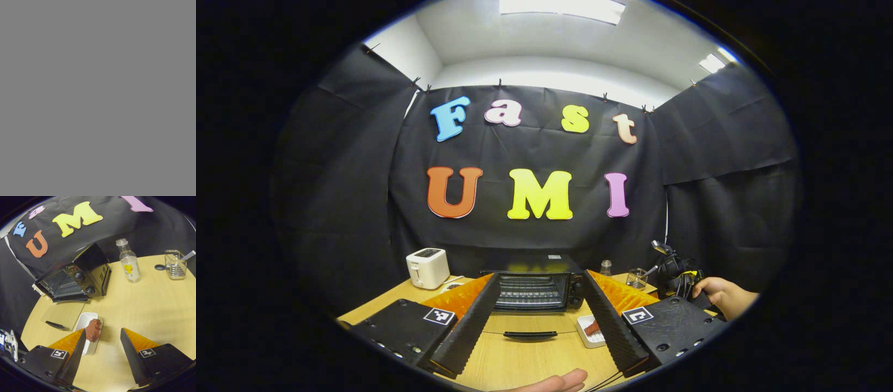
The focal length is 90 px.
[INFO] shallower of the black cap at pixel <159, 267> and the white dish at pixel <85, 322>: The white dish
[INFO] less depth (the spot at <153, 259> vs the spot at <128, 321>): The spot at <128, 321>
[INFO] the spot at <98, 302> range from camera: 36 centimeters
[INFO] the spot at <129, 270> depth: 30 centimeters
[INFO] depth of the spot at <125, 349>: 10 centimeters
